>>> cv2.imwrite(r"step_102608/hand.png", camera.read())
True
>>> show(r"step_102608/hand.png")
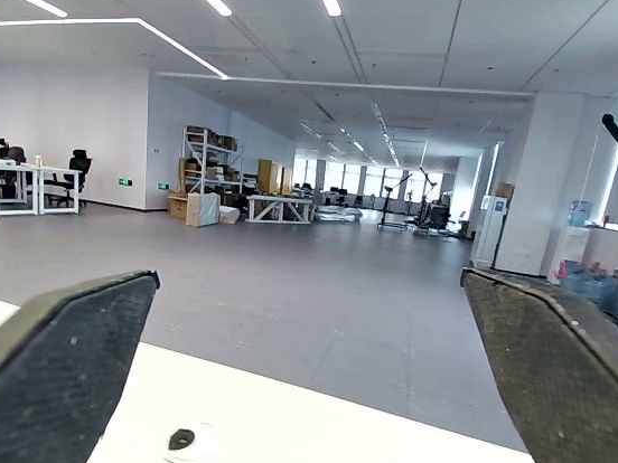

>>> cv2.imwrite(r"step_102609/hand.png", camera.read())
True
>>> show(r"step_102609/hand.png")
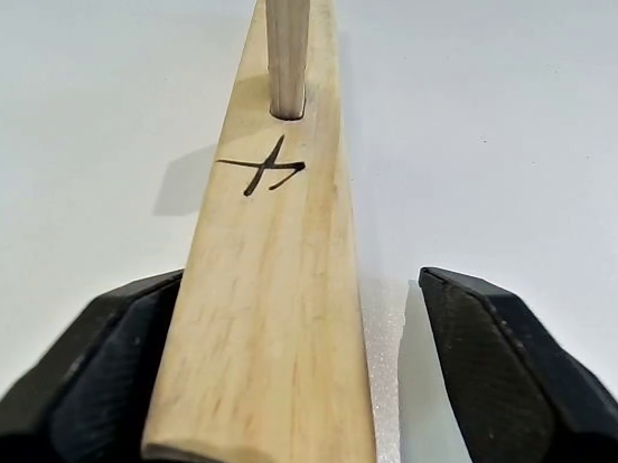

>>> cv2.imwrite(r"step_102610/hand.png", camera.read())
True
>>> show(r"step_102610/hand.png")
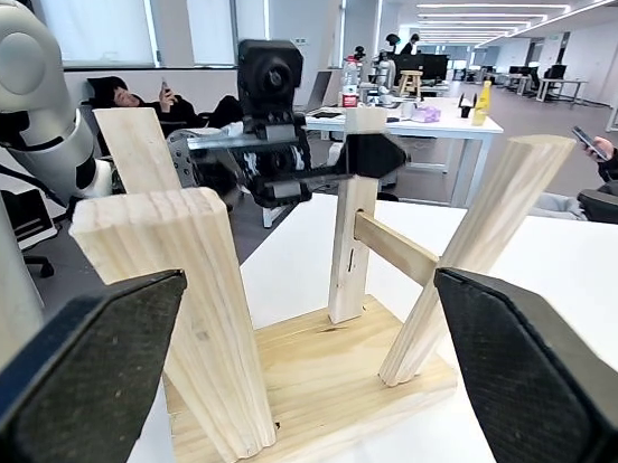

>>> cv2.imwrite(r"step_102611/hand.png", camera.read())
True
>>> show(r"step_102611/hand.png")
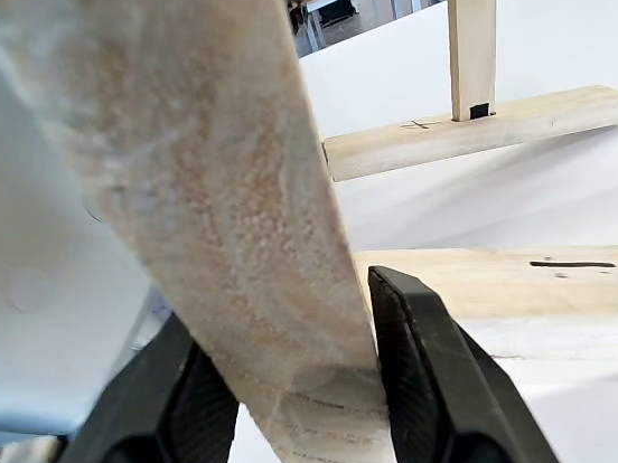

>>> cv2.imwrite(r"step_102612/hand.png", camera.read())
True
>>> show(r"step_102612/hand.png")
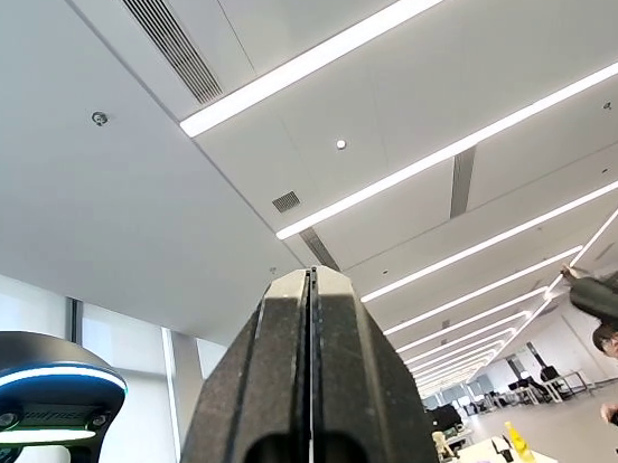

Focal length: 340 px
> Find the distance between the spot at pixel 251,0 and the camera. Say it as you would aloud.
One hundred forty-three centimetres
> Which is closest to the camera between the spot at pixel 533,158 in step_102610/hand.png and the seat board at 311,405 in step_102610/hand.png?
The spot at pixel 533,158 in step_102610/hand.png
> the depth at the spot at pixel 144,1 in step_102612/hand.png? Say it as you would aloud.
One hundred thirty-three centimetres
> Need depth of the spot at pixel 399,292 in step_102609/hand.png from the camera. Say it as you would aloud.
Eleven centimetres
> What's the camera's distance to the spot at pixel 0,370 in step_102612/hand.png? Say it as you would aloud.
Sixteen centimetres
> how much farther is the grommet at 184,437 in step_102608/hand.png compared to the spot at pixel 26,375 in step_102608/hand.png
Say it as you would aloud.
Twenty-six centimetres
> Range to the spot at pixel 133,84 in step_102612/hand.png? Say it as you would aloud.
One hundred fifty-four centimetres
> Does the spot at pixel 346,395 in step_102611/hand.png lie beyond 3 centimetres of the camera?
Yes
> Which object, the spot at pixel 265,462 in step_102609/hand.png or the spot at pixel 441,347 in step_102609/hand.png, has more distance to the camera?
The spot at pixel 441,347 in step_102609/hand.png
